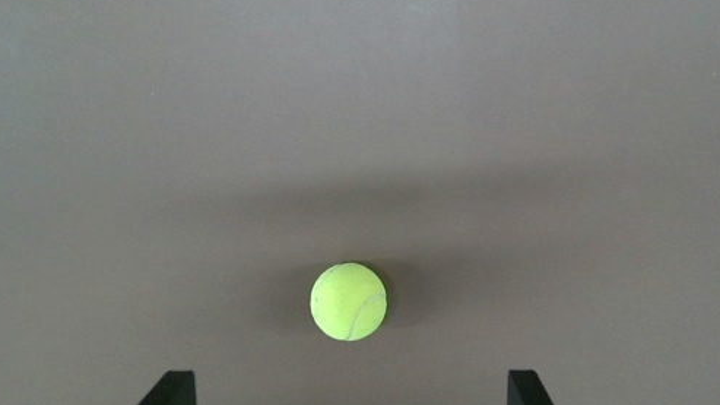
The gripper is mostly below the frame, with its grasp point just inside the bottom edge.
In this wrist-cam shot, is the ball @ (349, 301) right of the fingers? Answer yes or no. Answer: no
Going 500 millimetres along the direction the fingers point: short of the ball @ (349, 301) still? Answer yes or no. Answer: no
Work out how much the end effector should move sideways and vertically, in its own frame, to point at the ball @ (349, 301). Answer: 22 millimetres left; 72 millimetres down
